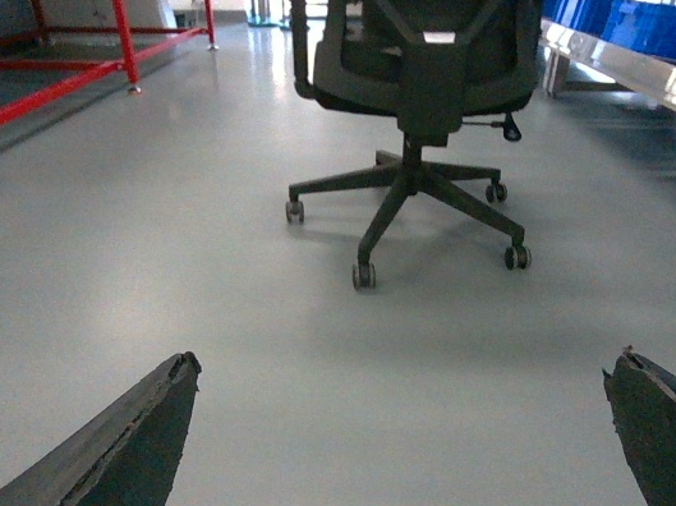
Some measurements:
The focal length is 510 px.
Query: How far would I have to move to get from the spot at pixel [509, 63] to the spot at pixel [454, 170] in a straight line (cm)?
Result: 42 cm
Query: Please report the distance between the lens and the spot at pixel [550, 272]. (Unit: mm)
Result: 1194 mm
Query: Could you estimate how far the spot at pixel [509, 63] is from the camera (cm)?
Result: 104 cm
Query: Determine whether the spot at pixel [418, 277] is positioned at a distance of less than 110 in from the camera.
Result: yes
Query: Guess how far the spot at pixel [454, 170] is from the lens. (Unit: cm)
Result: 142 cm
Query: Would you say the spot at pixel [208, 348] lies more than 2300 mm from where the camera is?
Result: no
